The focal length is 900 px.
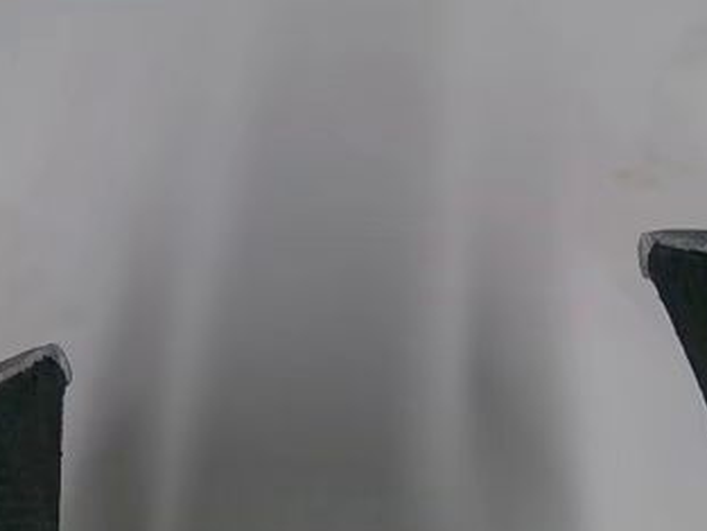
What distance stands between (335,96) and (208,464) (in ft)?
0.357

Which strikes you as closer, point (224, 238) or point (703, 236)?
point (703, 236)

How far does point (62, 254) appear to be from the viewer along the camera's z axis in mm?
202

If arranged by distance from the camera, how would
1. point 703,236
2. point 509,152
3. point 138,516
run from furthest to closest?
point 509,152 > point 138,516 > point 703,236

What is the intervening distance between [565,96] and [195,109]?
0.098 m

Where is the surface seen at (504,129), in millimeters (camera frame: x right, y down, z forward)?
(38, -35, 236)

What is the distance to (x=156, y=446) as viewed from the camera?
0.177m

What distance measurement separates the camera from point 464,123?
23.7 centimetres

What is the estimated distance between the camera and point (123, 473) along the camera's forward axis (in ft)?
0.569

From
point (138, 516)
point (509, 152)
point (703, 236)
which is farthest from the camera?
point (509, 152)

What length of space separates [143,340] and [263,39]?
0.101m

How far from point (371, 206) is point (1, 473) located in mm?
149

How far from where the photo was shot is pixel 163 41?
248 mm

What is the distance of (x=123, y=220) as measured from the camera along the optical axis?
0.210 m

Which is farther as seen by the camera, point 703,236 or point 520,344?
point 520,344

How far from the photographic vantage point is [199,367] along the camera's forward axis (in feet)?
0.621

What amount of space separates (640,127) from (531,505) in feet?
0.364

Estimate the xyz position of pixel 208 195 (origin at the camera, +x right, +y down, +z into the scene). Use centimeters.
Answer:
(-3.6, -1.7, 21.7)

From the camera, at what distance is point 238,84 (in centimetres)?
24.0

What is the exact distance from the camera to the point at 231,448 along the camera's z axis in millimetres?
179

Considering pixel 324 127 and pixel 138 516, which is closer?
pixel 138 516

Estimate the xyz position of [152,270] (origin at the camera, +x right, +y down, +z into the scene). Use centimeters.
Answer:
(-4.6, 0.1, 20.3)

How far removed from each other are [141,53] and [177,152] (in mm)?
39
